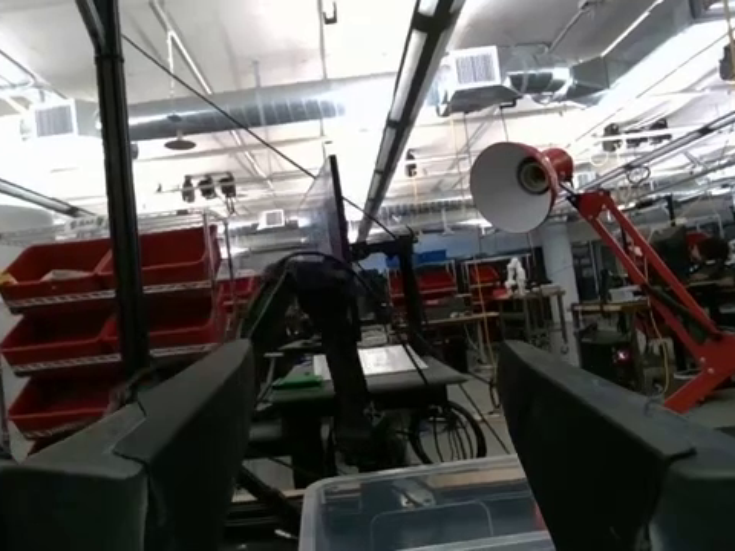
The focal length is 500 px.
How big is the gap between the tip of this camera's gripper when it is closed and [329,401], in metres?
1.097

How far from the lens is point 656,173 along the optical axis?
5489 millimetres

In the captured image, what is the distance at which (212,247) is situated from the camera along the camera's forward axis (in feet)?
9.424

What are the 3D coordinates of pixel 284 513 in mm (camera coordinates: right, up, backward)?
(-134, -378, -771)

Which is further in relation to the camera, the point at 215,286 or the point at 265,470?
the point at 215,286

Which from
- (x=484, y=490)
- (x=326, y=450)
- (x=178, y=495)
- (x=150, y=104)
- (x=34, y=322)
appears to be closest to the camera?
(x=178, y=495)

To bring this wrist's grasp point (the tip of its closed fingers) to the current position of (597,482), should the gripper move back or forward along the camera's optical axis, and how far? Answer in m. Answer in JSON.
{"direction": "back", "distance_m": 0.035}

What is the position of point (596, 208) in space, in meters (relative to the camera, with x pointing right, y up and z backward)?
(0.306, 0.090, -0.694)

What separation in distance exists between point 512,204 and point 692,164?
19.151 ft

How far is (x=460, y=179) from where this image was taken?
17.713 feet

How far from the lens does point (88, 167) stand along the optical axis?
12.570 feet

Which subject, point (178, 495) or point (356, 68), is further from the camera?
point (356, 68)

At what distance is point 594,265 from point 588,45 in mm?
2529

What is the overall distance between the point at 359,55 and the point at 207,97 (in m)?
1.104

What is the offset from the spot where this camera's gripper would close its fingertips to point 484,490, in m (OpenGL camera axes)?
(0.131, -0.226, -0.464)

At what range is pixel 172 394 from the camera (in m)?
0.074

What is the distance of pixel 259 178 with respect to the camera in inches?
195.03

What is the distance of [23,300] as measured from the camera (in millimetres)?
2589

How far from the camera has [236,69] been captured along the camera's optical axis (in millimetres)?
3445

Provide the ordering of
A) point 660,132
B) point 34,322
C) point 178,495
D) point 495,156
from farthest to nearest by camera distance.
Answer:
1. point 660,132
2. point 34,322
3. point 495,156
4. point 178,495

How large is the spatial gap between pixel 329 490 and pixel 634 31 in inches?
167.62

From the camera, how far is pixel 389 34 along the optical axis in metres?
3.331

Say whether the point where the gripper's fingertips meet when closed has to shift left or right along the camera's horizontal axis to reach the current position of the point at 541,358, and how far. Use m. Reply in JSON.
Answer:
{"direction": "right", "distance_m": 0.031}

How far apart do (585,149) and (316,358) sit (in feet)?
14.996

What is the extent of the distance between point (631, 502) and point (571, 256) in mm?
5908

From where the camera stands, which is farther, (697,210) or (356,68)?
(697,210)

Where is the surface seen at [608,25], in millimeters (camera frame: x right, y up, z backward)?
(1668, 1745, -3592)
